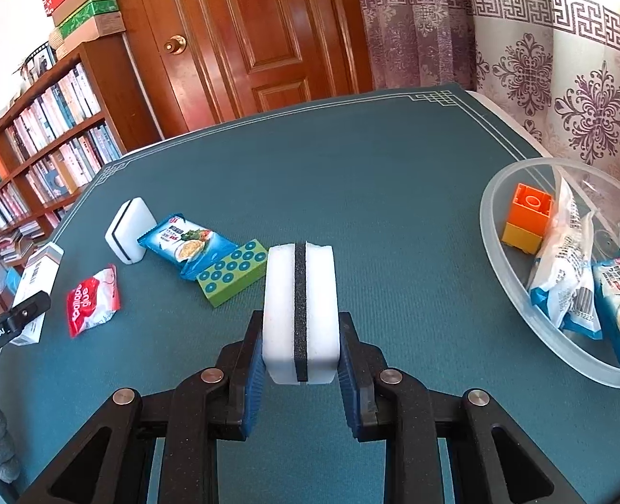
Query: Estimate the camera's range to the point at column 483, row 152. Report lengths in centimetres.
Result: About 29.0 cm.
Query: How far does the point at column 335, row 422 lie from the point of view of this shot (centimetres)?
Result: About 14.8 cm from the camera.
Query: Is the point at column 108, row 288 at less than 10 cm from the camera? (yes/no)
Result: No.
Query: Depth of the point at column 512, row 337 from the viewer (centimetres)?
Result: The camera is 15.3 cm from the point at column 512, row 337.
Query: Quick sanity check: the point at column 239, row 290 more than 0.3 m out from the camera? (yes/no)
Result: No.
